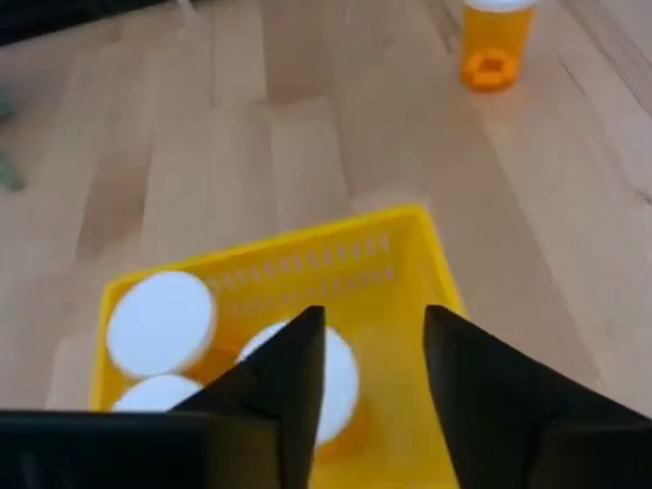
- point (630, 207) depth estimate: 24.2 centimetres
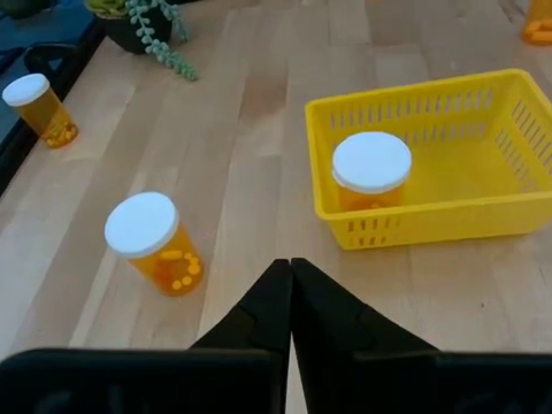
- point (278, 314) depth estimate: 7.1 centimetres
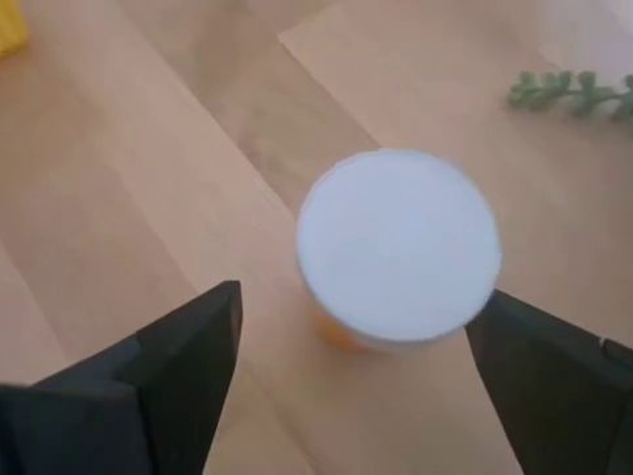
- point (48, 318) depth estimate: 14.0 centimetres
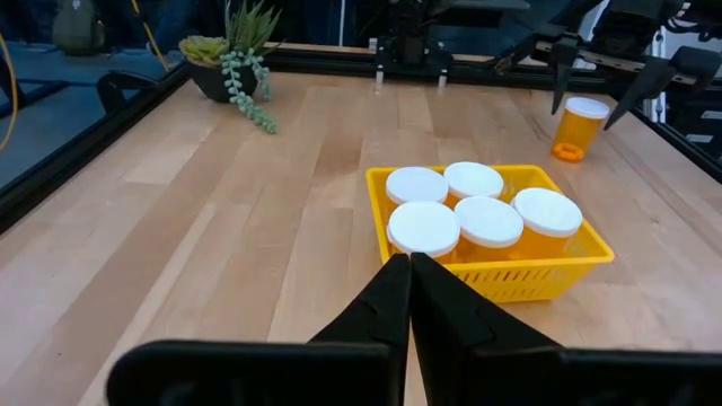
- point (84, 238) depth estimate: 30.1 centimetres
